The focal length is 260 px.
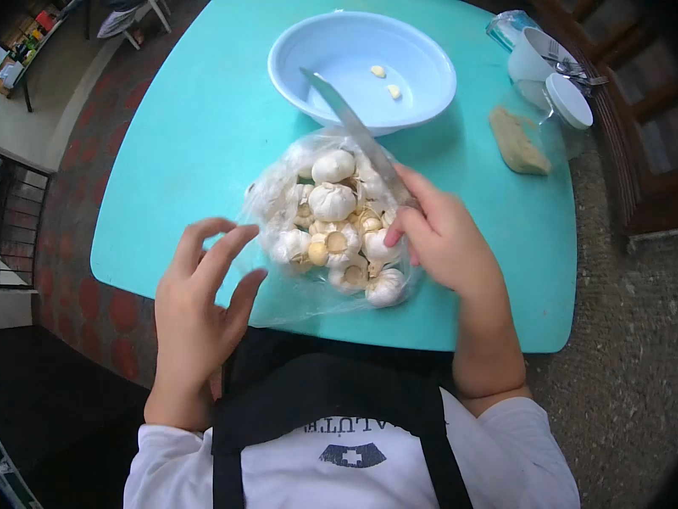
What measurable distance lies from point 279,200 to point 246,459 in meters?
0.26

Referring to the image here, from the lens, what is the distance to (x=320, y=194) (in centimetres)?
27.6

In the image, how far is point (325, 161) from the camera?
270mm

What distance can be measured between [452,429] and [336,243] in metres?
0.22

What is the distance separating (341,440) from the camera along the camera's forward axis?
0.19 m

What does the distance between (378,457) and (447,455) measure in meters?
0.06

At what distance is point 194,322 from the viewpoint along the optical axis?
6.35 inches

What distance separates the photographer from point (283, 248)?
270mm

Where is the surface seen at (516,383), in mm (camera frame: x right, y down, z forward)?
(236, 166, 251)

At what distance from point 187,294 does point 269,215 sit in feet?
0.48

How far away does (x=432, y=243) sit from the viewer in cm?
20.2

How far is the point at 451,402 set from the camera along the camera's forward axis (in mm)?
240

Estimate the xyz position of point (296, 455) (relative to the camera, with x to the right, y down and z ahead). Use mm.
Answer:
(-33, 164, 164)

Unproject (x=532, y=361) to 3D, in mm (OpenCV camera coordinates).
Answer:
(483, 260, 472)

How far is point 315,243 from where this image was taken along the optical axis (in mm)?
271

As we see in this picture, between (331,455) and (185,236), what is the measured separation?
0.21 meters

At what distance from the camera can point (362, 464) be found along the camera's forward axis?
0.17 meters
